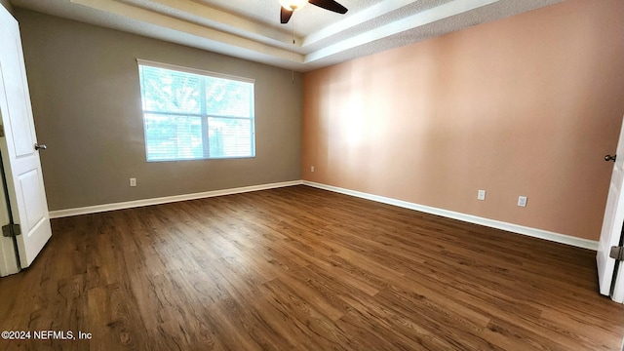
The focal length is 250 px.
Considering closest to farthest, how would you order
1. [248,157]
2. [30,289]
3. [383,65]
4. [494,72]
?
[30,289]
[494,72]
[383,65]
[248,157]

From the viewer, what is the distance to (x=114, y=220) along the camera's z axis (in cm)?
299

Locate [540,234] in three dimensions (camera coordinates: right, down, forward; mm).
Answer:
(2469, 637, 2664)

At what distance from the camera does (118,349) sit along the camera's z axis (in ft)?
3.96

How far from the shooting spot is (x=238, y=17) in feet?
11.0

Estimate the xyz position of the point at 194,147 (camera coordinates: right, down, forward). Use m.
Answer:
(-1.94, -0.46, 4.08)

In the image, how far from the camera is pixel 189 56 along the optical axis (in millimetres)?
3809

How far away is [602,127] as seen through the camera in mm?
2287

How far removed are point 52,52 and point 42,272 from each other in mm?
2599

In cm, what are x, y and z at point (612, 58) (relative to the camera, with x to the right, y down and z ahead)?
(268, -104, 220)

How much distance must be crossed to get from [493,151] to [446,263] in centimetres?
165

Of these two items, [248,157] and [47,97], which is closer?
[47,97]

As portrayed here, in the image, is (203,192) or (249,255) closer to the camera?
(249,255)

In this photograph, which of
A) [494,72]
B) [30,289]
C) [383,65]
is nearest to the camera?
[30,289]

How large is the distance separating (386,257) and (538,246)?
162 centimetres

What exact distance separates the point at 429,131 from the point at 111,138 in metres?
4.35

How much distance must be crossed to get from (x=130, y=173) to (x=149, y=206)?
1.78 feet

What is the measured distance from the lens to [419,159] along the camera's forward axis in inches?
141

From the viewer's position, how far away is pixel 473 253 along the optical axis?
229 centimetres

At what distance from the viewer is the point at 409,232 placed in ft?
9.14

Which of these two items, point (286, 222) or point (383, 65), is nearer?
point (286, 222)

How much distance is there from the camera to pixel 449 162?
129 inches

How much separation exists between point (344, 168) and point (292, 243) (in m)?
2.49
